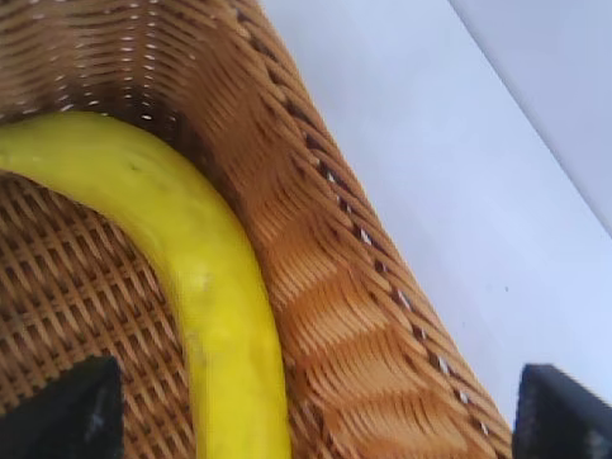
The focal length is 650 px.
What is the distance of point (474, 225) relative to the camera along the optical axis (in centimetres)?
29.1

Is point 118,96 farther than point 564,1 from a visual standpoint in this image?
No

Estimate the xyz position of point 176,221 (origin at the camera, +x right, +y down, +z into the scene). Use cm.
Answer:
(-4.2, -0.3, 21.1)

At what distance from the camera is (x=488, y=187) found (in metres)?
0.30

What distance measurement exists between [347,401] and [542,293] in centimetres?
11.6

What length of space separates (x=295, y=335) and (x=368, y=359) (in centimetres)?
3.2

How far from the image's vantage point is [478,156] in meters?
0.30

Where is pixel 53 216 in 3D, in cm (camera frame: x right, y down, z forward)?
(-9.0, -0.5, 23.6)

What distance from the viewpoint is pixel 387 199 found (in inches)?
11.02

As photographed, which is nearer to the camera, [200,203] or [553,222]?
[200,203]

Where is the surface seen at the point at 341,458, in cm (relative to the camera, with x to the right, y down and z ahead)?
(1.4, 8.8, 24.9)

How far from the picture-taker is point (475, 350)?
0.912ft

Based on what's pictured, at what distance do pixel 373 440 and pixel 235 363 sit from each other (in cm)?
6.4

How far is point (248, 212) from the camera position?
228mm

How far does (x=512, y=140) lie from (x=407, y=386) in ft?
0.49

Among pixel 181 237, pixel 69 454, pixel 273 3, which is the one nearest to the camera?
pixel 69 454

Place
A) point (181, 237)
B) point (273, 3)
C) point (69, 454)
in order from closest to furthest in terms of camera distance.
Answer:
point (69, 454), point (181, 237), point (273, 3)

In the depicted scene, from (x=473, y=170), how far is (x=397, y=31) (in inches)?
2.85

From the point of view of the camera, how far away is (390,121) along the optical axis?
0.946ft

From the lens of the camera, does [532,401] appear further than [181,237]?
No

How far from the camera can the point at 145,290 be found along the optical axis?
0.784 feet

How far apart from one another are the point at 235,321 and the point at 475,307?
0.12 meters

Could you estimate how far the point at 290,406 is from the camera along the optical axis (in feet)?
0.81
